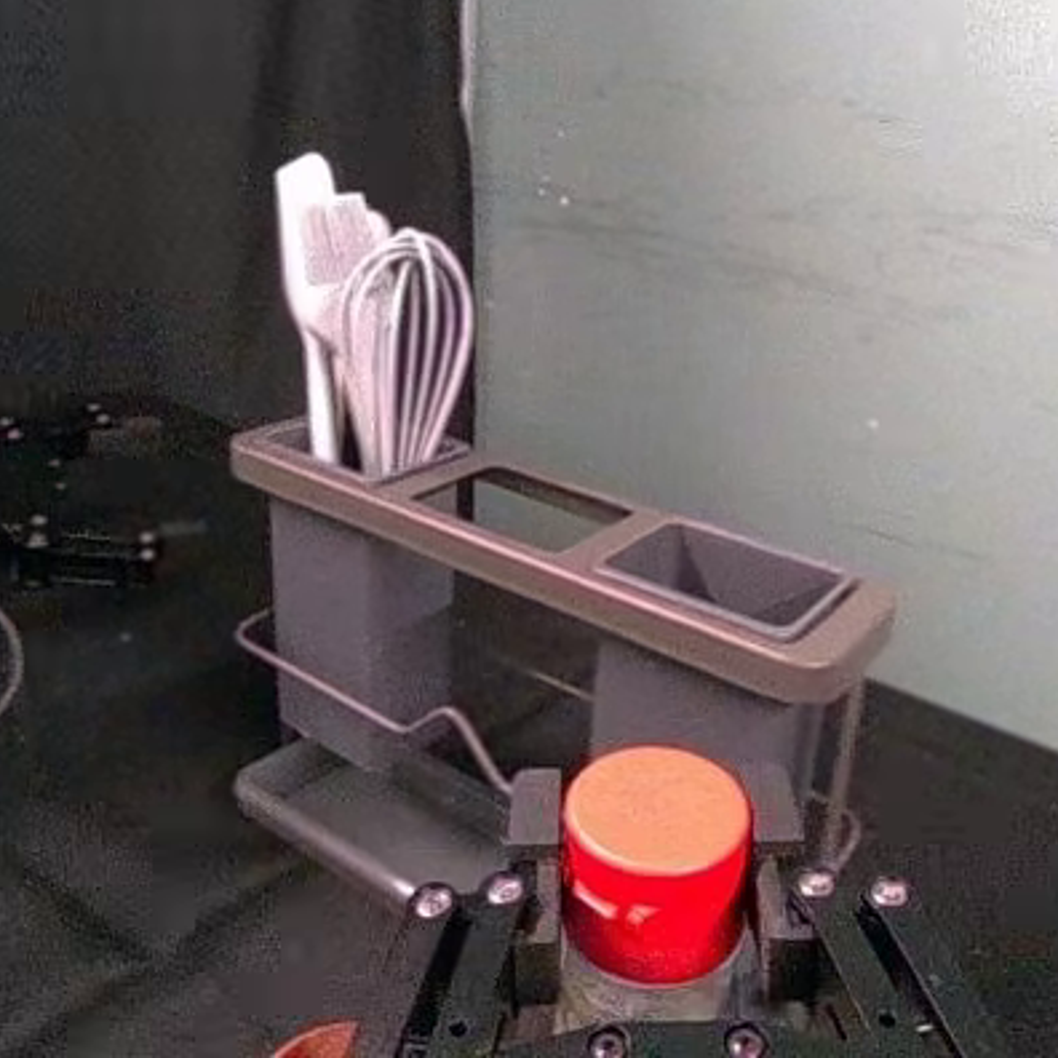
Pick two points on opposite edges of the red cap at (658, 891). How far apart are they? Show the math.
Real size ~ 2.7 cm
Endpoints: (658, 746), (658, 984)
Size in pixels = 984 - 746 = 238 px
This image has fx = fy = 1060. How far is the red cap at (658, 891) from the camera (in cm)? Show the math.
Depth = focal length * real size / size in pixels = 1060 * 2.7 / 238 = 12.0 cm
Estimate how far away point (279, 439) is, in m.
0.396
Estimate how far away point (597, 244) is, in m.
0.961
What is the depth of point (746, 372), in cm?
89.9
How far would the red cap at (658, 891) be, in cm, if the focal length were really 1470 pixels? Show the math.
Depth = focal length * real size / size in pixels = 1470 * 2.7 / 238 = 16.7 cm
